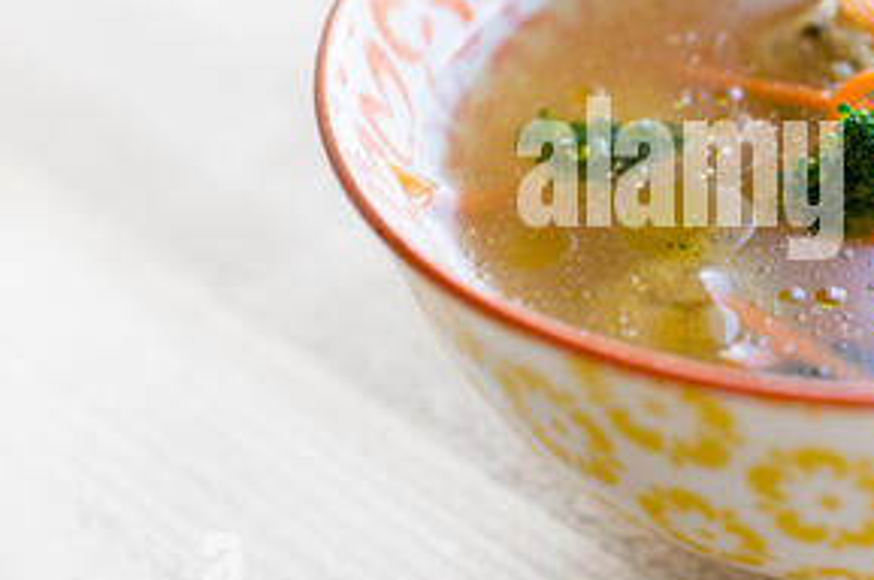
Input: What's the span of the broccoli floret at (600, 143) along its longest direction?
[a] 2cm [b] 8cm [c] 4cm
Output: a
